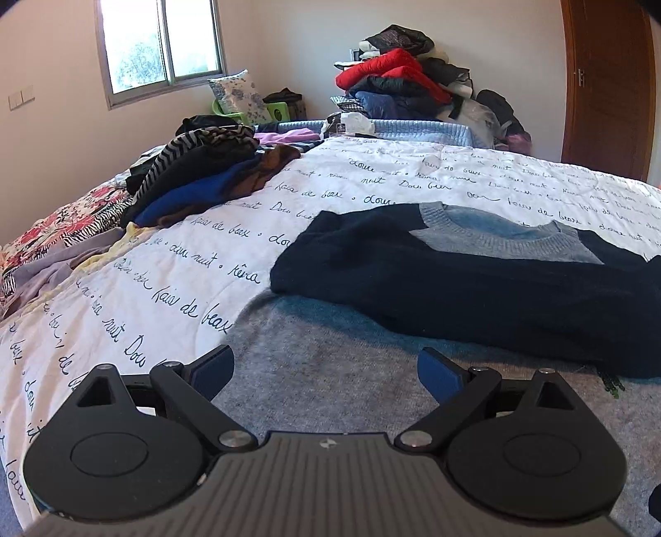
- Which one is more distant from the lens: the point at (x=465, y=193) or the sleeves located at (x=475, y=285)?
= point at (x=465, y=193)
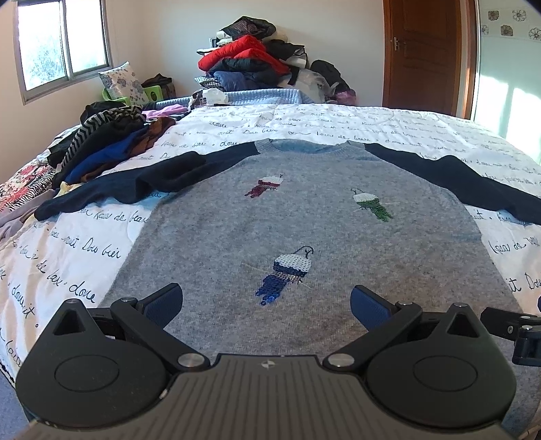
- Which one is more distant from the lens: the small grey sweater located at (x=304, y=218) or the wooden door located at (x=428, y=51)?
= wooden door
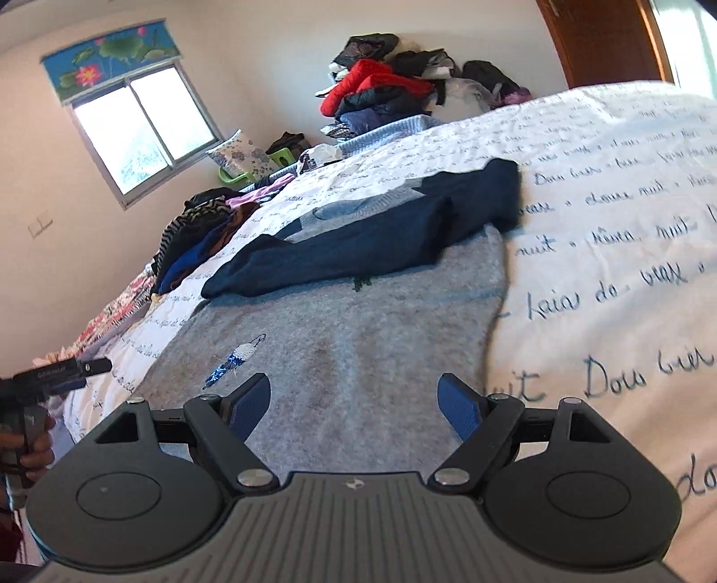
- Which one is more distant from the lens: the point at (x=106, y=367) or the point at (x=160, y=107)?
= point at (x=160, y=107)
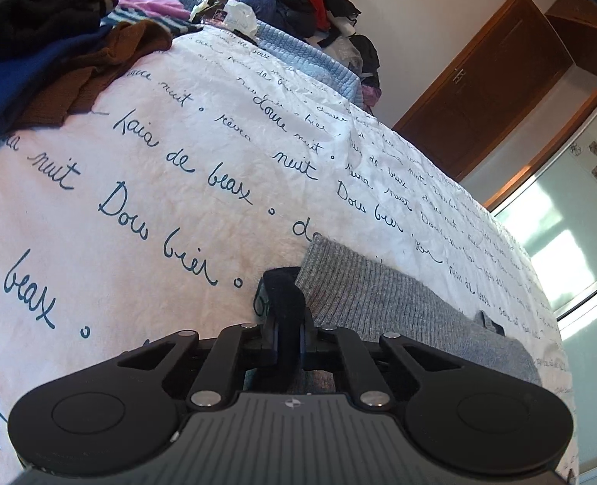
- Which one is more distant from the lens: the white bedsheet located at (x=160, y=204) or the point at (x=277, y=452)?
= white bedsheet located at (x=160, y=204)
